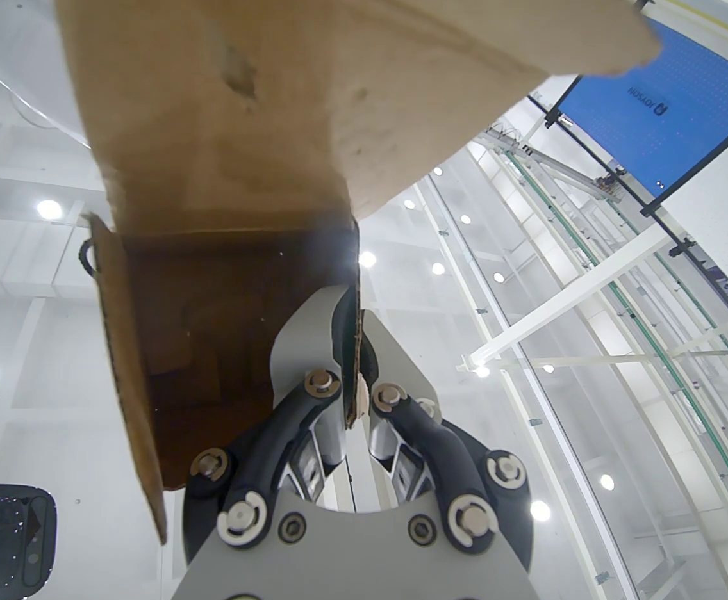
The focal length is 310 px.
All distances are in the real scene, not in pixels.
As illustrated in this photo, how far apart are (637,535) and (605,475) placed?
858mm

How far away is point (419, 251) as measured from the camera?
5.731 meters

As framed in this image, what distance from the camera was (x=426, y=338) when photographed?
189.07 inches

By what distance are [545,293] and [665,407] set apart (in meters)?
2.359

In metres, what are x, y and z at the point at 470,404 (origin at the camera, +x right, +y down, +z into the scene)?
(1.519, 1.493, 4.341)

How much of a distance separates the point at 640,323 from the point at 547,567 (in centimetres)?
385.3

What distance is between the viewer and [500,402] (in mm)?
4393

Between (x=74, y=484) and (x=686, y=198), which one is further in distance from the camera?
(x=74, y=484)

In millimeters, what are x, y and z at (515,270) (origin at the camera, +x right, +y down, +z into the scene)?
(2745, -534, 5622)

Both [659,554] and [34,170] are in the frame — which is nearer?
[659,554]

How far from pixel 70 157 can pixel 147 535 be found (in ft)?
25.053

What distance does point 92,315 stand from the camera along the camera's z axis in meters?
5.211

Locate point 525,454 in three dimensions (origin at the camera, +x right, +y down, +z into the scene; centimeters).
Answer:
(221.3, 210.3, 406.5)

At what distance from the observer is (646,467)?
4.109 m

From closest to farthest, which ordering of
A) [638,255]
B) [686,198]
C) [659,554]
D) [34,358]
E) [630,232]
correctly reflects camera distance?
[686,198], [638,255], [659,554], [34,358], [630,232]

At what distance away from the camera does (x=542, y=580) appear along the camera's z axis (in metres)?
3.385

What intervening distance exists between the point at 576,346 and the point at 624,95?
144.19 inches

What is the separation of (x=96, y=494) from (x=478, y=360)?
5.705 m

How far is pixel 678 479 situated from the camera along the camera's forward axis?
12.565 feet

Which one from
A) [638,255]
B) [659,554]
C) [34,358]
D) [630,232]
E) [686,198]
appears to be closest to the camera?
[686,198]

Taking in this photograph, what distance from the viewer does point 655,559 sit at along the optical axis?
3.543 meters

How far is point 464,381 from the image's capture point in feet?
14.755
